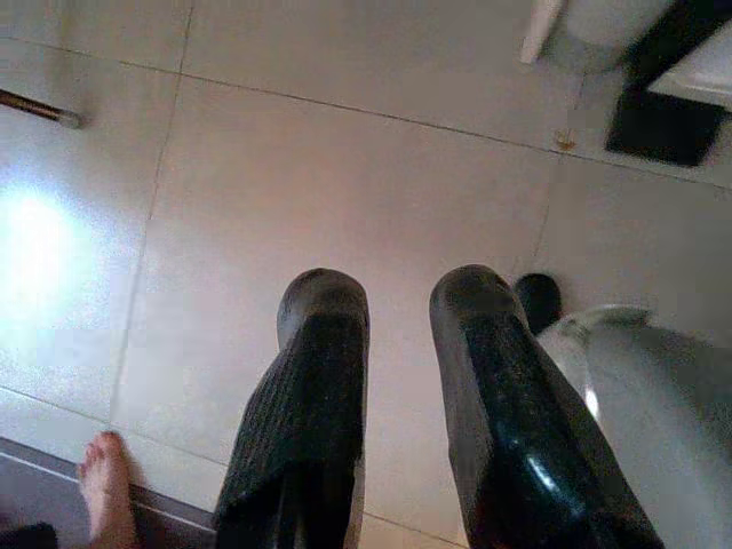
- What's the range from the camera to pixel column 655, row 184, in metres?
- about 0.595m
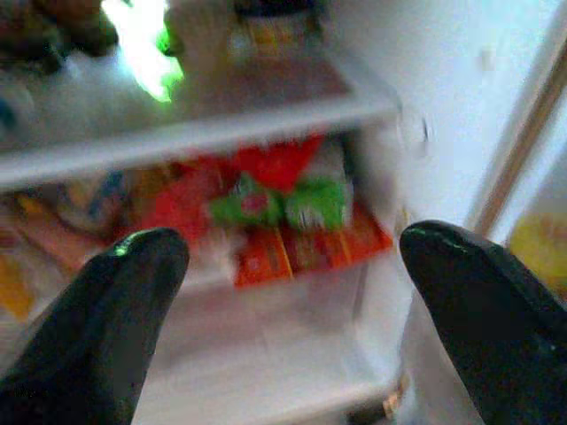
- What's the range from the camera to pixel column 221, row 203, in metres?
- about 0.444m
